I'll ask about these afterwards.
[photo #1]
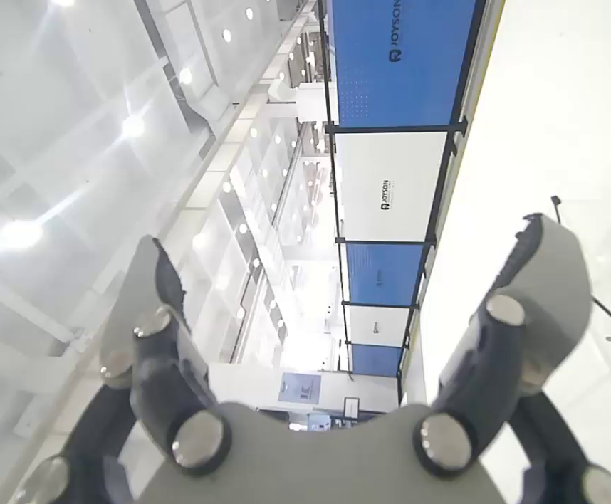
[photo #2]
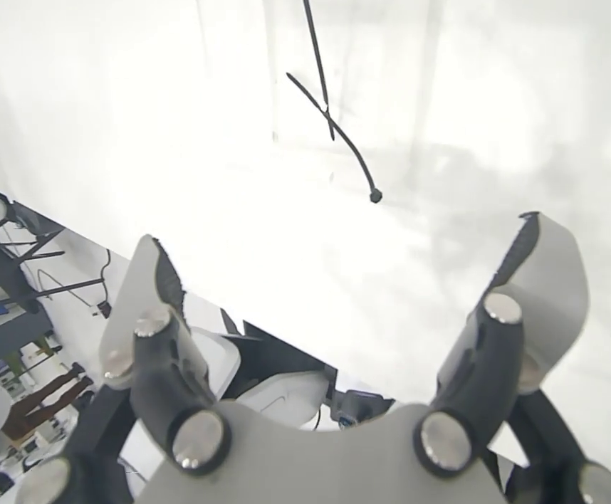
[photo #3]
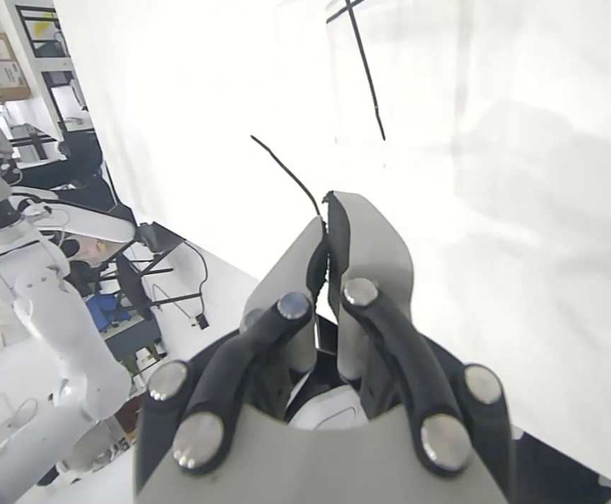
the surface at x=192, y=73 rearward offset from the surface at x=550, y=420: 17 cm
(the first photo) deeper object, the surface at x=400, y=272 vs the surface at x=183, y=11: the surface at x=183, y=11
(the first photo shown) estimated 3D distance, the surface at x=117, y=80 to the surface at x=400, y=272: 316 cm
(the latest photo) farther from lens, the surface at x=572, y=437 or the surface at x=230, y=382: the surface at x=572, y=437
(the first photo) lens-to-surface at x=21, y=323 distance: 277 cm
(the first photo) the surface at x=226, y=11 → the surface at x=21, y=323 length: 413 cm
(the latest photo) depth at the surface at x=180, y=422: 7 cm
